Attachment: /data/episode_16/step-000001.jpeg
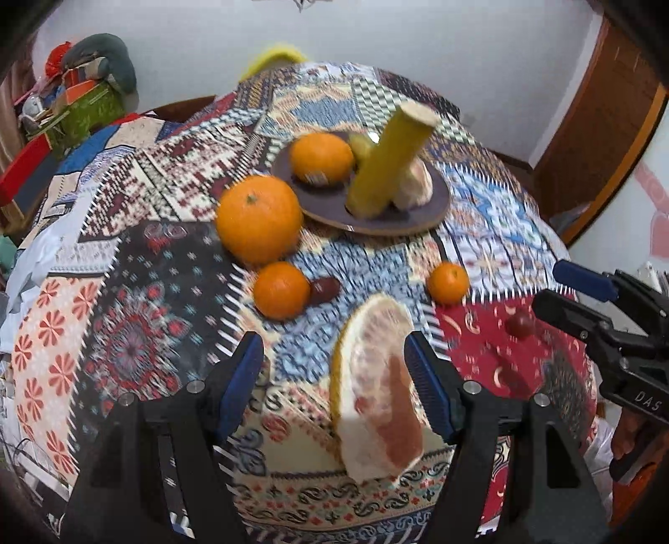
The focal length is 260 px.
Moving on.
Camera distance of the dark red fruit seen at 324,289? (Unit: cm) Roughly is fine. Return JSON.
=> {"estimate_cm": 18}
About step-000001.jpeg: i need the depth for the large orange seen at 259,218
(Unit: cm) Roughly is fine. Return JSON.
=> {"estimate_cm": 16}
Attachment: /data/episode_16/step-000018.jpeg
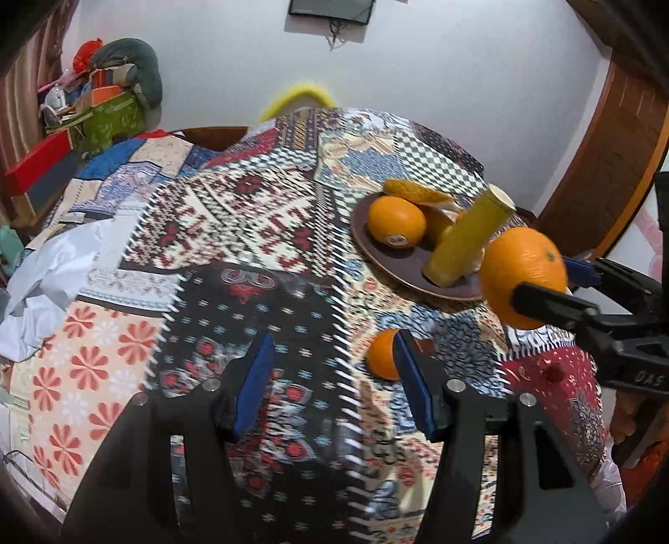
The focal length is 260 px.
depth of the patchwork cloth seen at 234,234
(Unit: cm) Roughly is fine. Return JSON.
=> {"estimate_cm": 23}
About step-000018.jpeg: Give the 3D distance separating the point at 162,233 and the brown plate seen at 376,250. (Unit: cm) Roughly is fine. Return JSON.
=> {"estimate_cm": 23}
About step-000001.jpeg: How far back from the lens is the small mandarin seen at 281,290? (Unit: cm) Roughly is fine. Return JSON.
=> {"estimate_cm": 15}
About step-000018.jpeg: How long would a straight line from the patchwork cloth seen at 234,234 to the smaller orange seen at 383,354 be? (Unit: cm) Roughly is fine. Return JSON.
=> {"estimate_cm": 17}
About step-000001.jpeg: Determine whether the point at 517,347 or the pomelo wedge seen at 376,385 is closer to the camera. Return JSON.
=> {"estimate": "pomelo wedge seen at 376,385"}
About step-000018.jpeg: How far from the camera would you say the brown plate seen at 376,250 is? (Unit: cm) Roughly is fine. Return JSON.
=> {"estimate_cm": 25}
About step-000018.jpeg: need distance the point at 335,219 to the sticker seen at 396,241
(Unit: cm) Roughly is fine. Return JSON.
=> {"estimate_cm": 7}
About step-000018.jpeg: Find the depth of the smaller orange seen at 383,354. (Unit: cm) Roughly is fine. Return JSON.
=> {"estimate_cm": 16}
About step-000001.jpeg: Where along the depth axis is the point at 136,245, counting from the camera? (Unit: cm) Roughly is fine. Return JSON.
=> {"estimate_cm": 18}
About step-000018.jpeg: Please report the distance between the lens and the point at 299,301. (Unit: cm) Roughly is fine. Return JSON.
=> {"estimate_cm": 20}
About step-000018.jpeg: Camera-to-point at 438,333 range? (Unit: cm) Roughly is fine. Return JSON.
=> {"estimate_cm": 21}
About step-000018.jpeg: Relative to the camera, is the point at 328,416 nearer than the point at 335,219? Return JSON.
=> {"estimate": true}
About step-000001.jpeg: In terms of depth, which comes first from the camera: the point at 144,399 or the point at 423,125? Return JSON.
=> {"estimate": "point at 144,399"}
